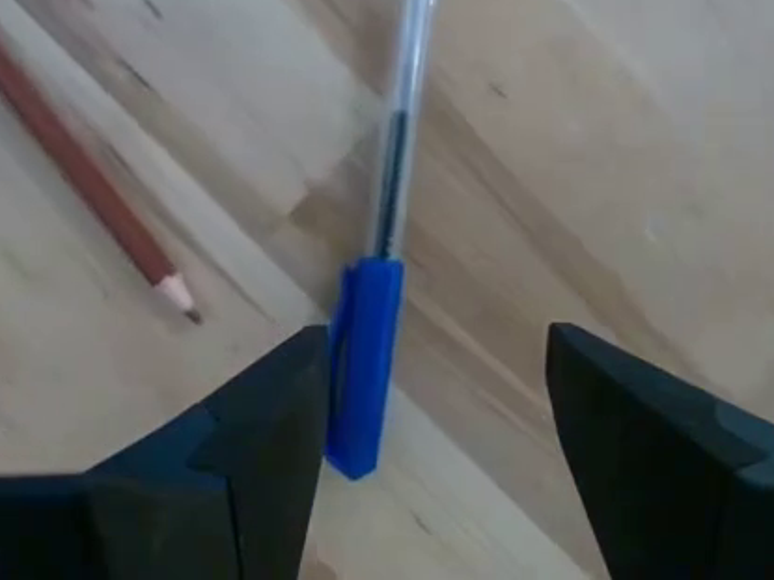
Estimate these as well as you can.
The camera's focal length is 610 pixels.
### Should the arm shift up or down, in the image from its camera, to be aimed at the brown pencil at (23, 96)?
up

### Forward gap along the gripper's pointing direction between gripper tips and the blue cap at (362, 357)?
approx. 22 mm

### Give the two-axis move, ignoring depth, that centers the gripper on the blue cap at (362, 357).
16 mm left, then 15 mm down

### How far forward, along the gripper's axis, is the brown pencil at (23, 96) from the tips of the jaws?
approx. 48 mm

